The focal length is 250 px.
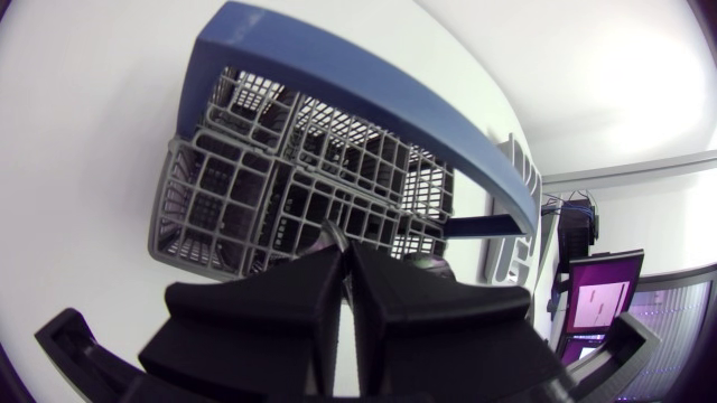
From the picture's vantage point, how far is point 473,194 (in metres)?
0.47

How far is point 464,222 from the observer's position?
0.637 feet

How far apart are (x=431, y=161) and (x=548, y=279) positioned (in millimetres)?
1218

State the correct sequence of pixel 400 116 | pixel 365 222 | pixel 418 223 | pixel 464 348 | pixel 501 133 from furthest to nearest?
1. pixel 501 133
2. pixel 418 223
3. pixel 365 222
4. pixel 400 116
5. pixel 464 348

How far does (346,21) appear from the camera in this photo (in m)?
0.34

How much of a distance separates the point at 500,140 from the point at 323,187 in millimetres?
623

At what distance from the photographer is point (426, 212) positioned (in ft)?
0.66

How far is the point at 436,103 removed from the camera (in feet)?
0.22

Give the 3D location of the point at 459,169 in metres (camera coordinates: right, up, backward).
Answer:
(0.036, 0.004, -0.077)

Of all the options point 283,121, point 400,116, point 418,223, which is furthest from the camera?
point 418,223

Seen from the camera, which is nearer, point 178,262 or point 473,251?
point 178,262

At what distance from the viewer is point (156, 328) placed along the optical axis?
164 mm

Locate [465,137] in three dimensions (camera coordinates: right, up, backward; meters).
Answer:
(0.036, 0.014, -0.071)

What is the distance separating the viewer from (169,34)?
198mm

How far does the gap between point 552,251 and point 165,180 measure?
1428 millimetres

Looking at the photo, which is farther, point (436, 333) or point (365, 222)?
point (365, 222)

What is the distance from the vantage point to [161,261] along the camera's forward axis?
97mm

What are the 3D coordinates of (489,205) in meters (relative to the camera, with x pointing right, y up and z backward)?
(0.316, -0.051, -0.505)

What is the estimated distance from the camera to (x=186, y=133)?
0.10 m

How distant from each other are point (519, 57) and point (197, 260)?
817 mm

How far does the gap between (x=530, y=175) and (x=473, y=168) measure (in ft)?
2.25

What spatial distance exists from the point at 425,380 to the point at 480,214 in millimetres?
521

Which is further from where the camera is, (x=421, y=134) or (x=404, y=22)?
(x=404, y=22)
